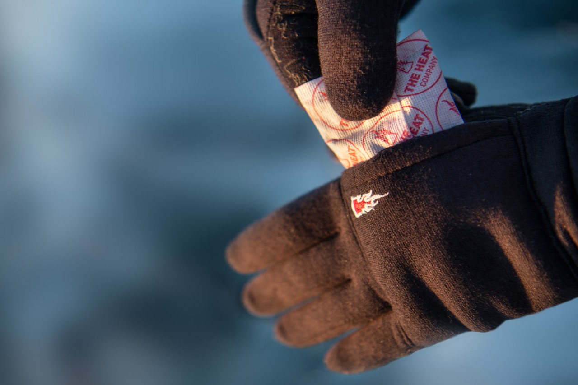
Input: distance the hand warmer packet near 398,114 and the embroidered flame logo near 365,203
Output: ~0.045 meters
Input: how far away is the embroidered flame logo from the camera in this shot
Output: ~0.200 meters
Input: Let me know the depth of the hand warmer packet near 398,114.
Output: ~0.194 meters
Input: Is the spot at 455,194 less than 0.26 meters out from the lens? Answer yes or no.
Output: yes
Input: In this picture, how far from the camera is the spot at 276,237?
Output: ~0.244 meters
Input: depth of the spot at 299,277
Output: ~0.245 meters
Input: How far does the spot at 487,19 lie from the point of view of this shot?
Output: ~0.291 meters
